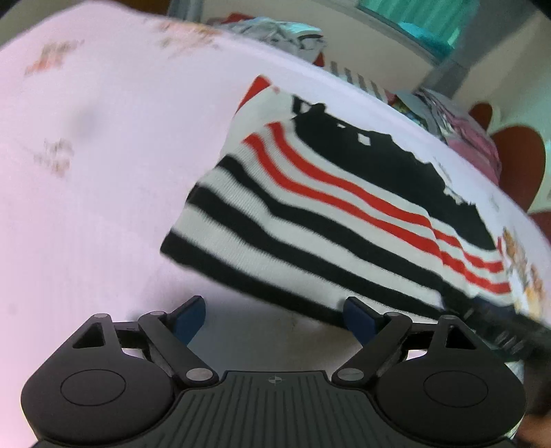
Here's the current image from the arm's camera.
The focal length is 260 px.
Input: Farther one, the spot at pixel (242, 63) or the spot at pixel (210, 112)?
Output: spot at pixel (242, 63)
Input: So how far away from us is the spot at pixel (382, 108) in this picture (inches)? Roughly is fine. Number only.
Output: 17
Input: What's the depth to the spot at pixel (283, 254) (inches)? Roughly is fine. Number only.
Output: 7
Input: Now determine: the spot at pixel (398, 43) or the spot at pixel (175, 65), which is farther from the camera?
Output: spot at pixel (398, 43)
Input: How far away from the viewer does the spot at pixel (173, 266) sit (inches)? Roughly is fine. Number only.
Output: 6
